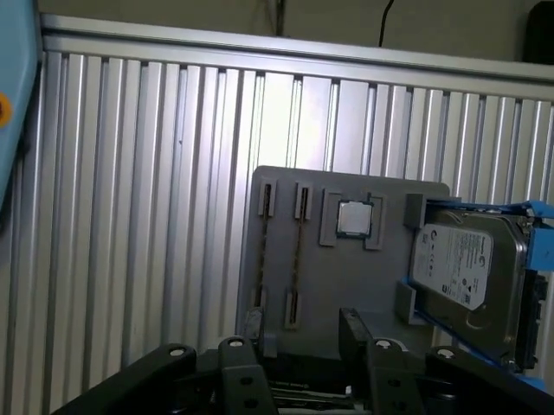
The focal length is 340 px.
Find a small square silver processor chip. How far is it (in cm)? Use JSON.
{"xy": [352, 219], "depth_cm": 34.1}
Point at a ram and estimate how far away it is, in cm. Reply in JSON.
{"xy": [299, 252], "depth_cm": 35.2}
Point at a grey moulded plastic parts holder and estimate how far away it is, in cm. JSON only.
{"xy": [346, 277], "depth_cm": 35.6}
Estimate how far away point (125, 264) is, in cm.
35.6
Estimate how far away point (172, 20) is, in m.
0.378
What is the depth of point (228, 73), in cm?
34.9
